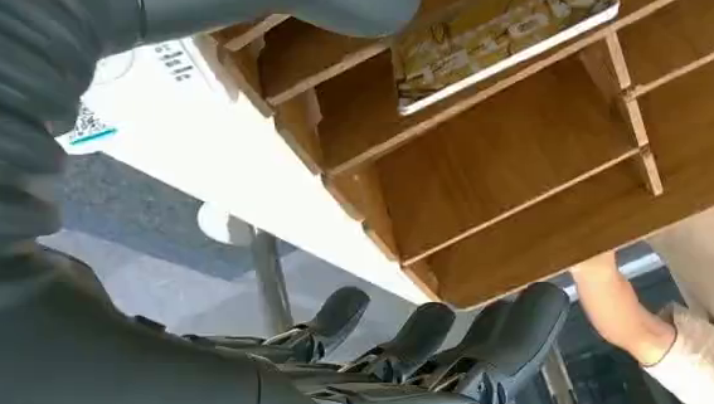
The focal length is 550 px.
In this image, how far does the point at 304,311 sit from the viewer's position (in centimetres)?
257.2

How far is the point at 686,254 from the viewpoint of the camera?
2.547 feet

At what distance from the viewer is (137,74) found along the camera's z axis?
0.776 feet

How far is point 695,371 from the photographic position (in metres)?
0.653

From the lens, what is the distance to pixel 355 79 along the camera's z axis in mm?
202

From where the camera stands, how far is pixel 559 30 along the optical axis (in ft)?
0.431

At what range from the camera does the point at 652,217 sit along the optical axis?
0.200 meters

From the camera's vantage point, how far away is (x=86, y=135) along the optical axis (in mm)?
258
